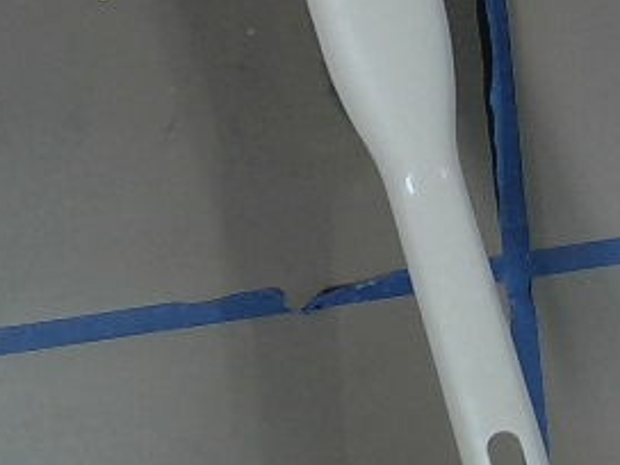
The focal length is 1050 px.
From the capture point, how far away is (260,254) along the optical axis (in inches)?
14.62

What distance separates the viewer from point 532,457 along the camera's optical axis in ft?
0.991

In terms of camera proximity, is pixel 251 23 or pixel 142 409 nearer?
pixel 251 23

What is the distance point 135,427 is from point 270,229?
0.088 meters

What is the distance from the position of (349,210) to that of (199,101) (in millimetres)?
64

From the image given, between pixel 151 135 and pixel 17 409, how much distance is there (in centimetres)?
11.0

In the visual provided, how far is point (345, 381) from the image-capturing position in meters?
0.382

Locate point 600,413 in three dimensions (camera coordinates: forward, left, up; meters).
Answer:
(0.391, -0.108, -0.067)

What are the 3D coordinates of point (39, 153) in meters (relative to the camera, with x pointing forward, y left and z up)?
(0.359, 0.092, 0.027)

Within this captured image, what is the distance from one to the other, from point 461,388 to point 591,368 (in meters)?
0.103

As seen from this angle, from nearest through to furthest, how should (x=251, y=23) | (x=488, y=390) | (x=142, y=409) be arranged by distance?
(x=488, y=390) < (x=251, y=23) < (x=142, y=409)

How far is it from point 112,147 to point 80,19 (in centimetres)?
4.4

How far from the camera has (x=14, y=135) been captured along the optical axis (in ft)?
1.173

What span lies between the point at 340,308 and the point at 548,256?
0.251ft

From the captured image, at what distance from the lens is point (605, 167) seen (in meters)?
0.373

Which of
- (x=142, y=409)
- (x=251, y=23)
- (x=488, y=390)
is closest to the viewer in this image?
(x=488, y=390)

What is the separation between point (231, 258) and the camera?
0.371 m

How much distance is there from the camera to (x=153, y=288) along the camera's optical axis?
0.371m

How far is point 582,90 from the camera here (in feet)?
1.206

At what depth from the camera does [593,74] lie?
1.204 feet

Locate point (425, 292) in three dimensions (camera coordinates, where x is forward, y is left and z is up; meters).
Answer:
(0.308, -0.034, -0.018)

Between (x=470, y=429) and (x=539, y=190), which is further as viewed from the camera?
(x=539, y=190)

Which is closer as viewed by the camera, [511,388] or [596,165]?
[511,388]
